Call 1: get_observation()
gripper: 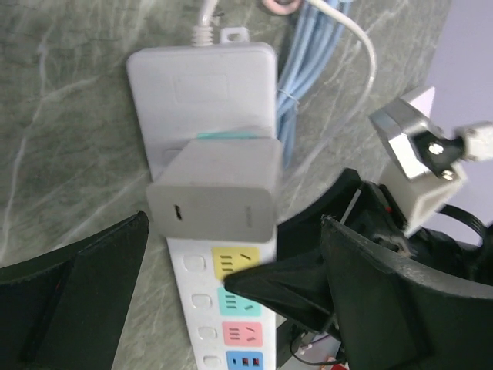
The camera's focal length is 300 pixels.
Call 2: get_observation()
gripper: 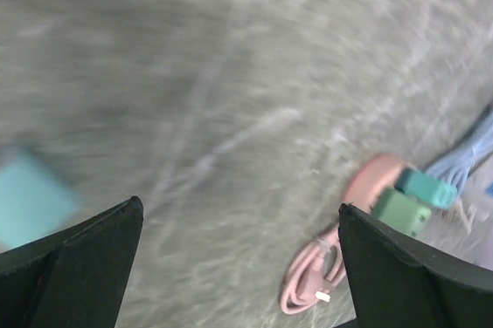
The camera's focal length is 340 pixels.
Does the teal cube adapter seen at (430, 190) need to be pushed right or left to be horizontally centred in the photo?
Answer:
left
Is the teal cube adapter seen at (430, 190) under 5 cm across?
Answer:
yes
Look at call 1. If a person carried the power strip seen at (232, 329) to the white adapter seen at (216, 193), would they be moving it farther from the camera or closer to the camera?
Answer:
closer
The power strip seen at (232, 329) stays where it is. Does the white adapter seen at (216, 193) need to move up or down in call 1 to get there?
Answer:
down
